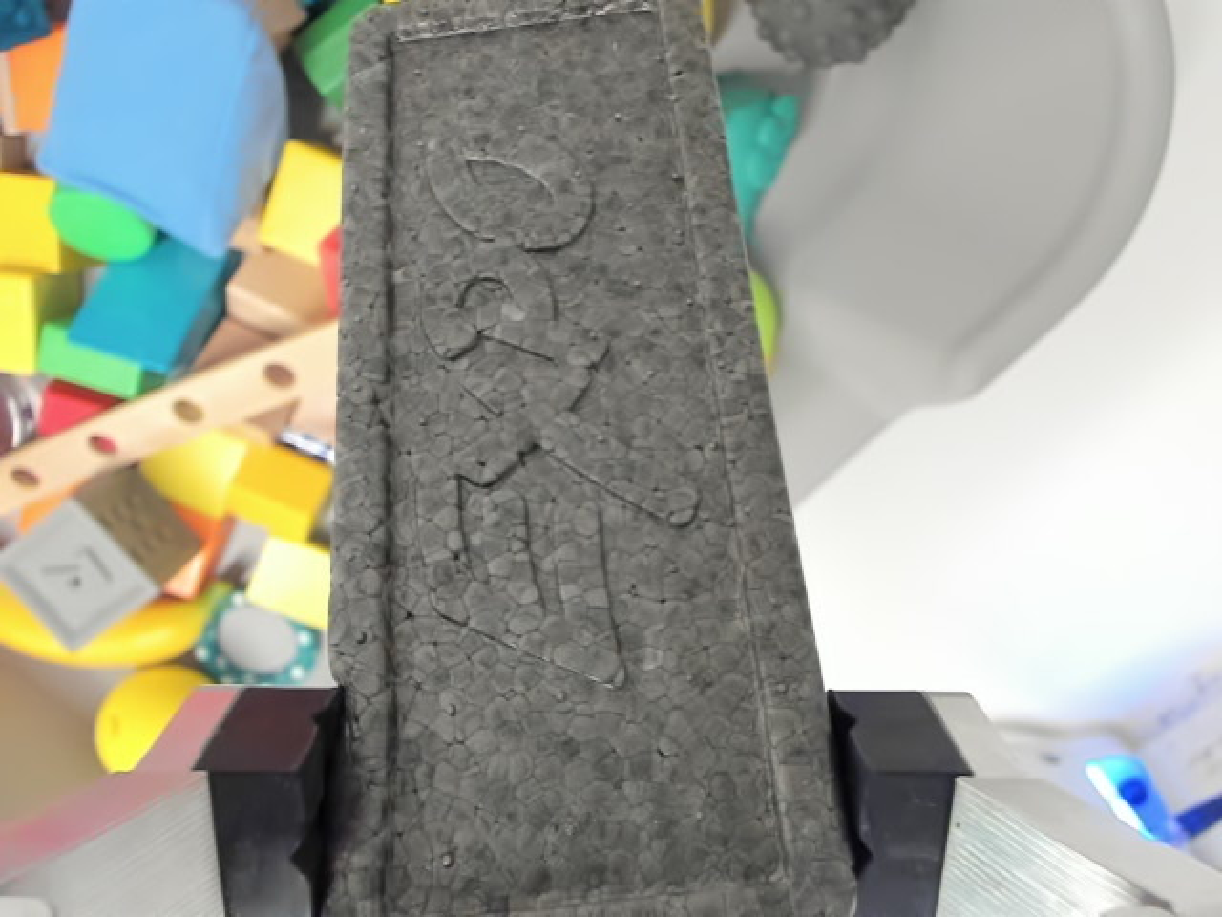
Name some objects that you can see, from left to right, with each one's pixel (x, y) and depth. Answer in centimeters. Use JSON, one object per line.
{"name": "dark gray round object", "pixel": [18, 396], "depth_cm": 47.0}
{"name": "yellow block", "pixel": [27, 300], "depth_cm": 42.3}
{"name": "yellow block", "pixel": [29, 241], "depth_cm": 42.7}
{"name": "orange block", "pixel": [29, 73], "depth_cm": 41.8}
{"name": "green block", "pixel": [58, 356], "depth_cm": 42.9}
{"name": "yellow ball", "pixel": [130, 719], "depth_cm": 49.2}
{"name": "blue block", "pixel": [157, 312], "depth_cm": 42.5}
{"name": "yellow block", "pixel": [165, 631], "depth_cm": 49.0}
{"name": "blue block", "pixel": [170, 111], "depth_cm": 36.9}
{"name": "yellow block", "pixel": [199, 474], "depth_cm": 46.9}
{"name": "orange block", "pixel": [212, 533], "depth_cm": 48.0}
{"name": "wooden strip with holes", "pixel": [281, 373], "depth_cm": 41.6}
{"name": "yellow block", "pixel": [283, 491], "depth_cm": 45.9}
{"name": "yellow block", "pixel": [291, 579], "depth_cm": 48.7}
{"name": "yellow block", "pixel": [304, 205], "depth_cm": 41.1}
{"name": "green block", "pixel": [321, 48], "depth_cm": 40.0}
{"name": "teal toy figure", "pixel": [760, 123], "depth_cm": 40.0}

